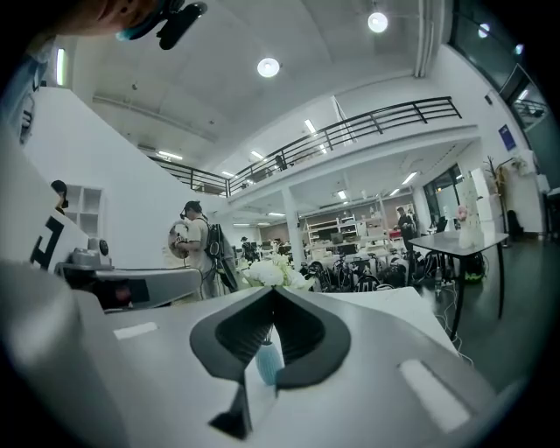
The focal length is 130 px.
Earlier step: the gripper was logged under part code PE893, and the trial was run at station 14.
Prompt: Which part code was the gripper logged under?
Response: The gripper was logged under part code PE893.

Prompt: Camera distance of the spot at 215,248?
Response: 1.44 metres.

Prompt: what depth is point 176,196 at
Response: 1.97 metres.

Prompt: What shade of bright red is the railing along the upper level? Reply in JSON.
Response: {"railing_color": "black", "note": "The railing is not bright red; it is black."}

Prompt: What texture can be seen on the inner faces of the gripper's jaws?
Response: The inner faces of the jaws have fine ridges.

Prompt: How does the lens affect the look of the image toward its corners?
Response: The wide-angle lens bends the scene, and the corners fade to black.

